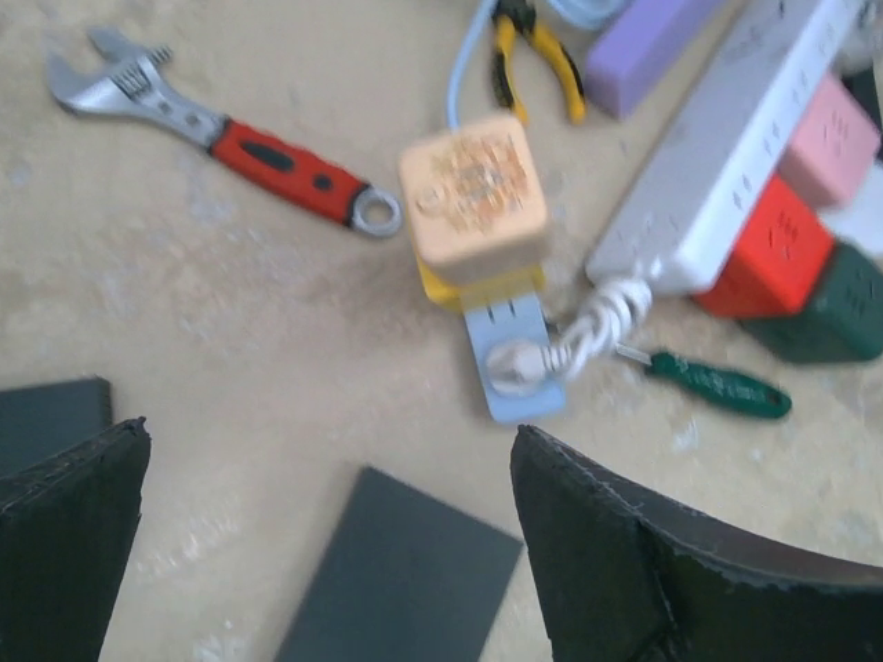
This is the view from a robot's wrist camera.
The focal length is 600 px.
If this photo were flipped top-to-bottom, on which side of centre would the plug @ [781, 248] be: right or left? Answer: right
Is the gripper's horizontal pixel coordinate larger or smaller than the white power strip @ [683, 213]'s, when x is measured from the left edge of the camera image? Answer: smaller
